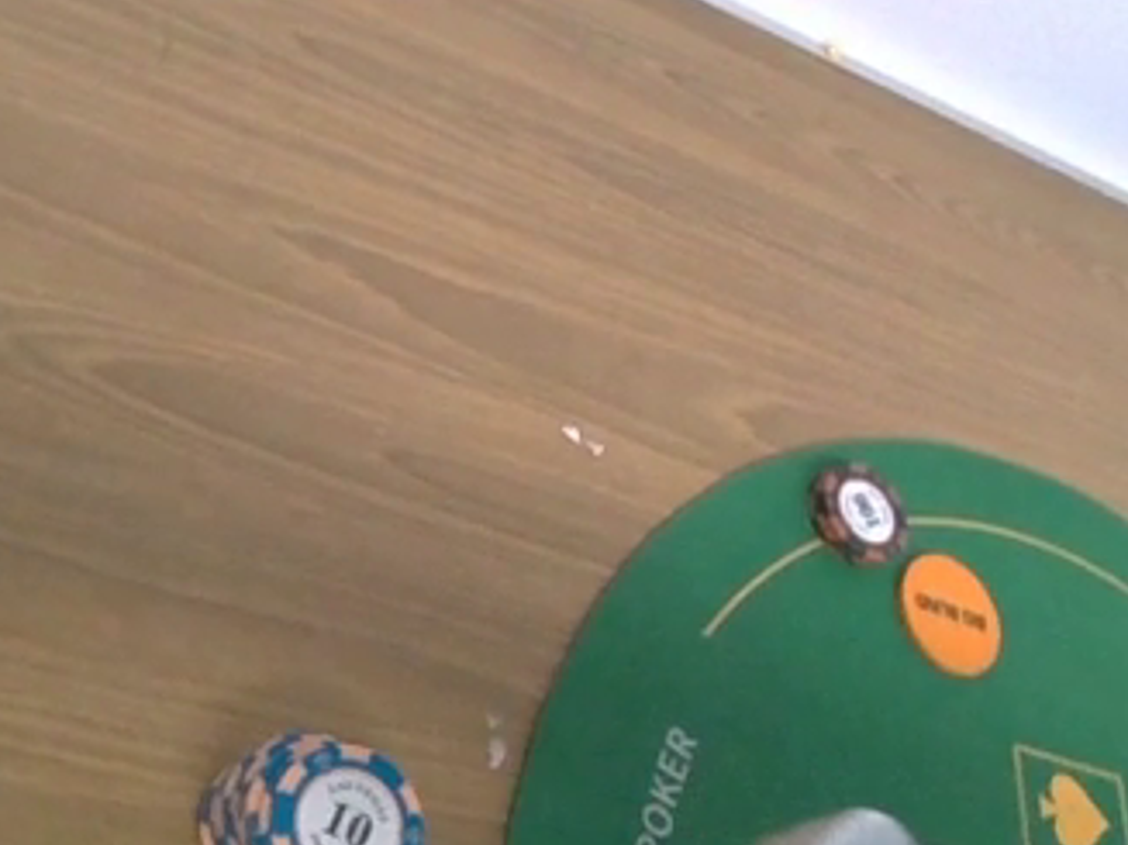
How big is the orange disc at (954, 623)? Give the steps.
Physical size ~ 4.9 cm
Edges: (920, 556), (979, 673)
Size in the image = sqrt((979 - 920)**2 + (673 - 556)**2) = 131 px
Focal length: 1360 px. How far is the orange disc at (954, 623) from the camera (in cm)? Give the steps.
Depth = focal length * physical size / size in the image = 1360 * 4.9 / 131 = 50.9 cm
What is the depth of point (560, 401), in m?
0.484
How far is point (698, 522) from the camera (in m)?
0.486
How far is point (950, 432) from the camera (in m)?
0.573
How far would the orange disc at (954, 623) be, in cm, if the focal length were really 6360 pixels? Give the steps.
Depth = focal length * physical size / size in the image = 6360 * 4.9 / 131 = 237.9 cm
